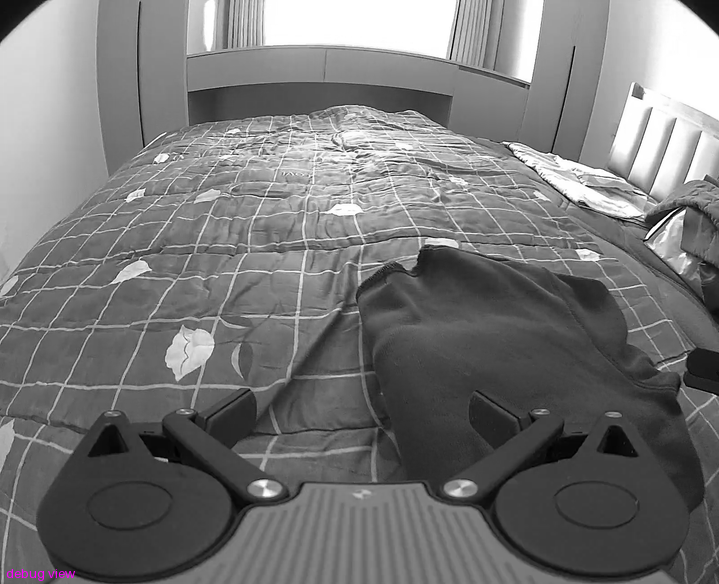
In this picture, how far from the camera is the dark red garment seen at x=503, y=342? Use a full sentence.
The image puts the dark red garment seen at x=503, y=342 at a depth of 204 mm.
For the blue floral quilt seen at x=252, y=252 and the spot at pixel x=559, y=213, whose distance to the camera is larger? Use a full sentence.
Comparing the spot at pixel x=559, y=213 and the blue floral quilt seen at x=252, y=252, the more distant object is the spot at pixel x=559, y=213.
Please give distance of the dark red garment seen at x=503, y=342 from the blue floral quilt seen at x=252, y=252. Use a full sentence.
The distance separating the dark red garment seen at x=503, y=342 and the blue floral quilt seen at x=252, y=252 is roughly 273 mm.
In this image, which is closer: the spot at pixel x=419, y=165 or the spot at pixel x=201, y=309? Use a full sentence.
Of the spot at pixel x=419, y=165 and the spot at pixel x=201, y=309, the one in front from the camera's view is the spot at pixel x=201, y=309.
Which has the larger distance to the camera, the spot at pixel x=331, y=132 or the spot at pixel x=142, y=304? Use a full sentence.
Out of the spot at pixel x=331, y=132 and the spot at pixel x=142, y=304, the one further from the camera is the spot at pixel x=331, y=132.
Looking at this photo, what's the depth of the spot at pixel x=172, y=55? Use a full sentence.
The image puts the spot at pixel x=172, y=55 at a depth of 1041 mm.
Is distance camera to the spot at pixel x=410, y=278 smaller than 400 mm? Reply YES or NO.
YES
